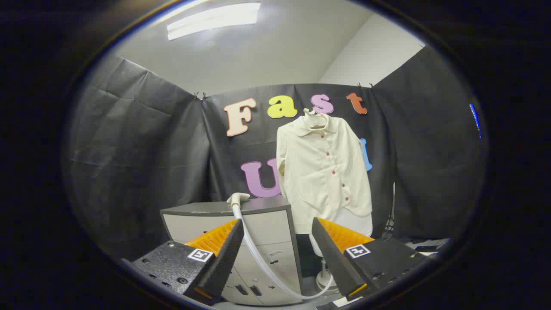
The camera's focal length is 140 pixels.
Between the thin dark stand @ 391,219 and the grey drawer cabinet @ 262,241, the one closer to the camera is the grey drawer cabinet.
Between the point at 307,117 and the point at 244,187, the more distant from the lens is the point at 244,187.
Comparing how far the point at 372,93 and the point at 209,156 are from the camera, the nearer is the point at 209,156.
